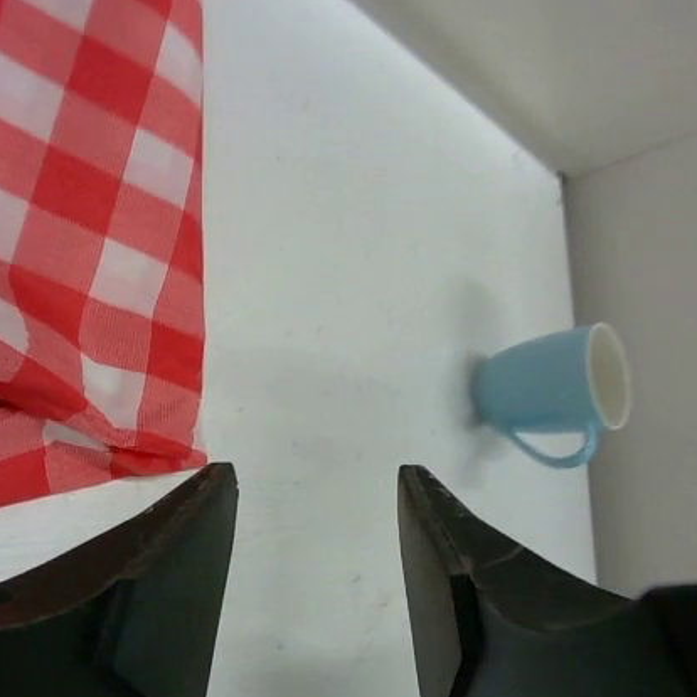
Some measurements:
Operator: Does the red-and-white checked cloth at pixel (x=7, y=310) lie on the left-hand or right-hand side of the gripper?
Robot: It's left for the red-and-white checked cloth at pixel (x=7, y=310).
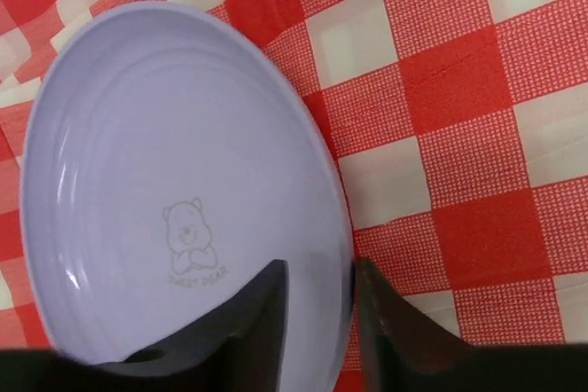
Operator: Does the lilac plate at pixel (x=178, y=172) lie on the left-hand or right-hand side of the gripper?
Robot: It's left for the lilac plate at pixel (x=178, y=172).
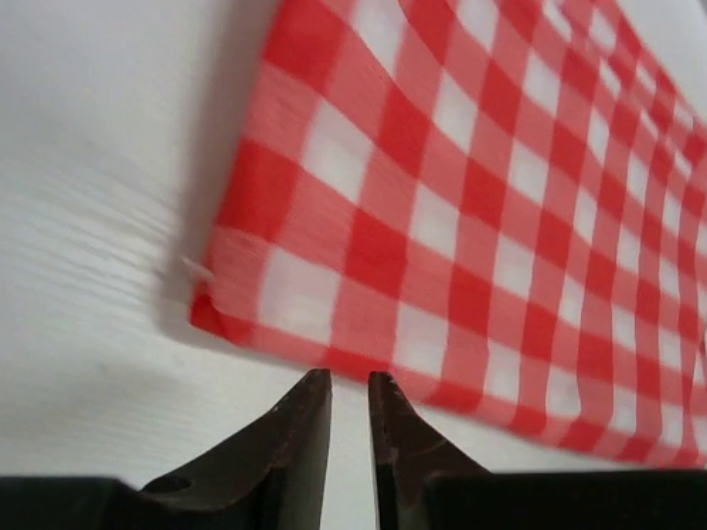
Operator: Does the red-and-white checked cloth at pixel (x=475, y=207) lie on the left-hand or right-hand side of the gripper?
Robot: It's right for the red-and-white checked cloth at pixel (x=475, y=207).
